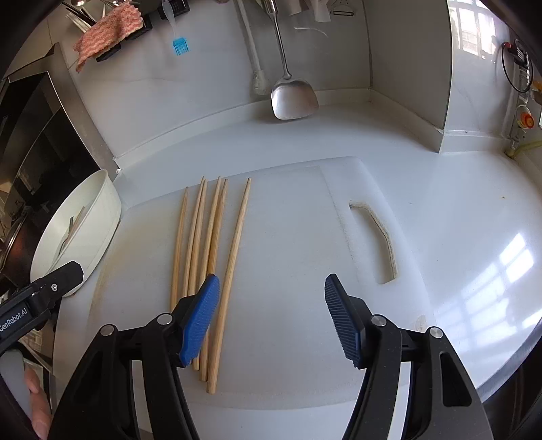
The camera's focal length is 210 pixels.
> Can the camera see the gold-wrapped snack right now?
No.
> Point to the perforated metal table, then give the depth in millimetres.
Not in frame.
